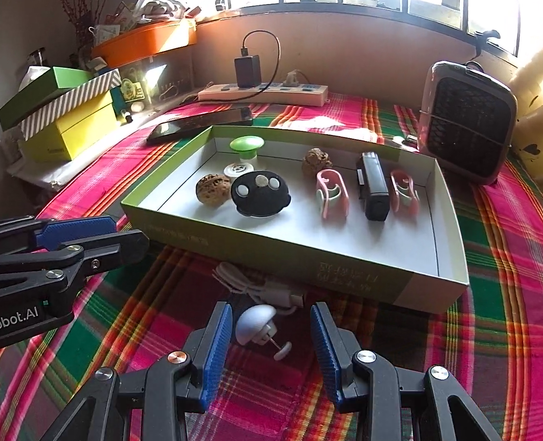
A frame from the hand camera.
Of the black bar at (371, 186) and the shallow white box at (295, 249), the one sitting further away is the black bar.
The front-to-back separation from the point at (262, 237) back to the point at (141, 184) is 5.0cm.
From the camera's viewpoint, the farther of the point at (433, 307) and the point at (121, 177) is the point at (121, 177).
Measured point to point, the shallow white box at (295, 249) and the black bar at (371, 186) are 9.0cm apart.
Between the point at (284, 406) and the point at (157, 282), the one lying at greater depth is the point at (157, 282).
